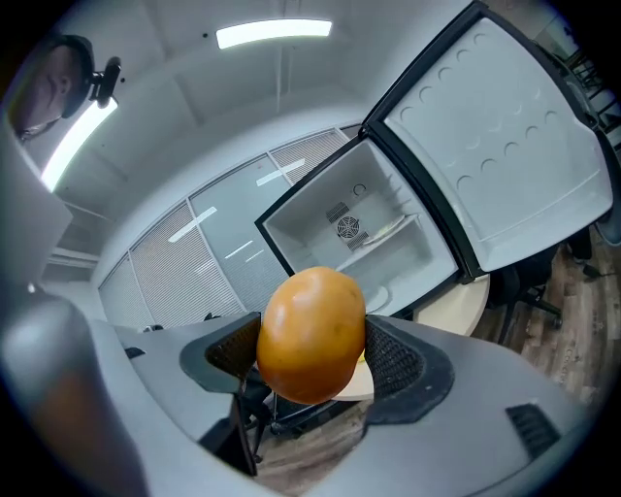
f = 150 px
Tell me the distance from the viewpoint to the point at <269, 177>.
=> Maybe 1531 mm.
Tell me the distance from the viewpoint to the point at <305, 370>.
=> Maybe 59 mm.
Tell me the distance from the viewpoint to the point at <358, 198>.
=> Maybe 522 mm.
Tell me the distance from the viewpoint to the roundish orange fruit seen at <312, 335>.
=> Maybe 63 mm.
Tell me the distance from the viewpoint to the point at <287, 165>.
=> Maybe 1607 mm.
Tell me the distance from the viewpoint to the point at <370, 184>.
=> Maybe 495 mm.
